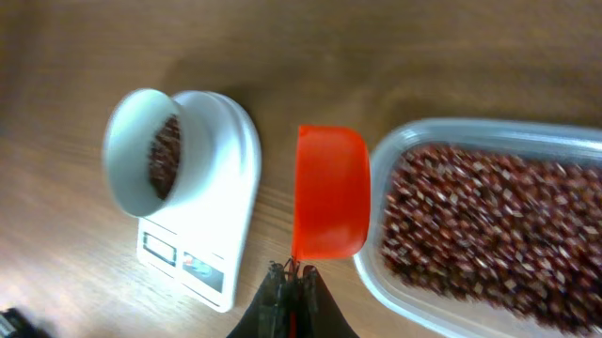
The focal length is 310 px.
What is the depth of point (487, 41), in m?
0.227
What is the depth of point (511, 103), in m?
0.217
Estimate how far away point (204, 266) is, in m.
0.325
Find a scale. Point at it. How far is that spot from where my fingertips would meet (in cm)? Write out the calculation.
Where the fingertips would meet: at (297, 280), depth: about 9.5 cm
Scale: at (193, 224), depth: about 32.9 cm
Ahead = object depth - fingertip depth = 32.9 - 9.5 = 23.4 cm
Right of the fingertips: about -11.3 cm
Down from the fingertips: about 2.6 cm
Total distance = sqrt(ahead^2 + right^2 + down^2) = sqrt(23.4^2 + (-11.3)^2 + 2.6^2) = 26.1 cm
